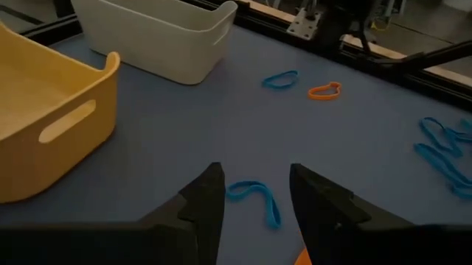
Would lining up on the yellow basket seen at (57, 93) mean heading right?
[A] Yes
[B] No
[B] No
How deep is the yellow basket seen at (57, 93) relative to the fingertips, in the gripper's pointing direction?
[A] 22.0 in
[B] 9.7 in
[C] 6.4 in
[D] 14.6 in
[C] 6.4 in
